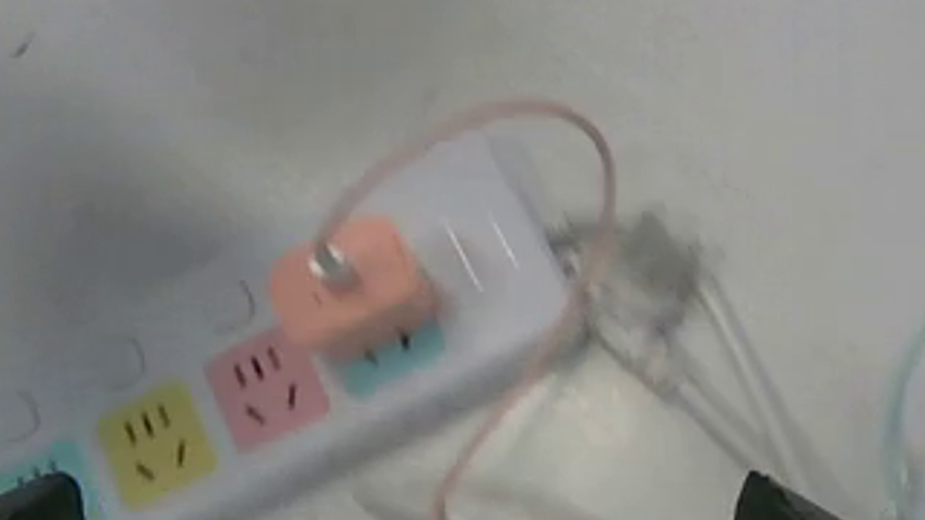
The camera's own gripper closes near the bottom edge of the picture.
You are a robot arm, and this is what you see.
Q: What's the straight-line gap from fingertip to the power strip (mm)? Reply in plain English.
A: approx 233 mm
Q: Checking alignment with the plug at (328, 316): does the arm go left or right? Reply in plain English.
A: Left, no doubt.
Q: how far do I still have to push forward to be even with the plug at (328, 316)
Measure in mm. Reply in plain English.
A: 136 mm ahead.
